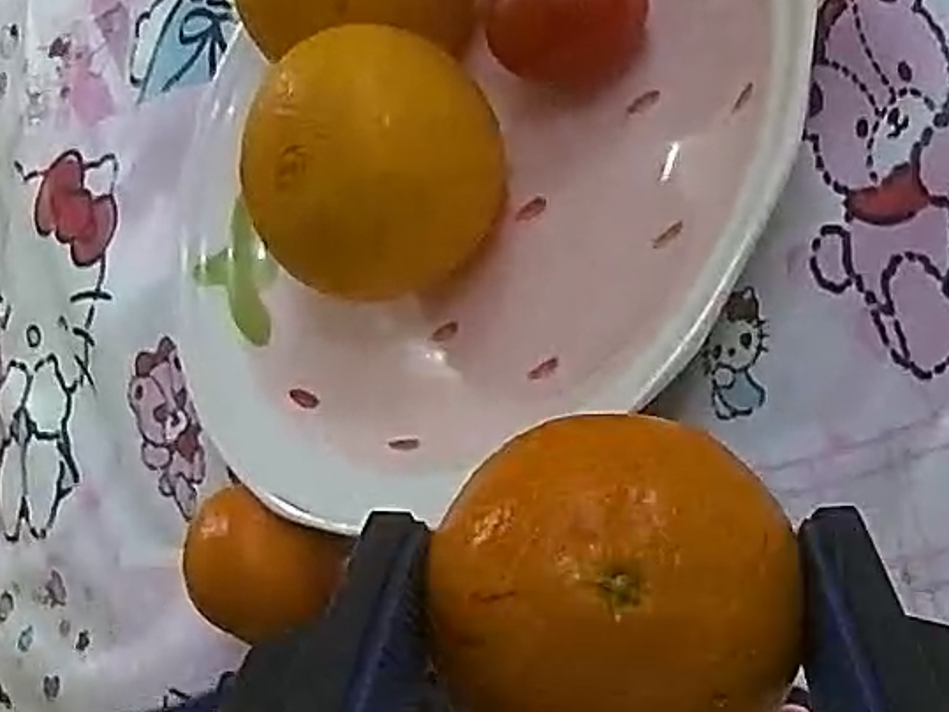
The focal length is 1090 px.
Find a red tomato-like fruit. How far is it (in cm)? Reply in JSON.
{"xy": [564, 27], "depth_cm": 23.6}
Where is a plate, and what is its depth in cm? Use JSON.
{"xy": [641, 194], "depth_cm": 23.6}
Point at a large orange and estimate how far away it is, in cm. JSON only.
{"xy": [613, 600], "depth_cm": 10.7}
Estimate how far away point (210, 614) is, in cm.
24.0
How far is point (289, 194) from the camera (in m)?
0.23
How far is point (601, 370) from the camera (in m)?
0.22
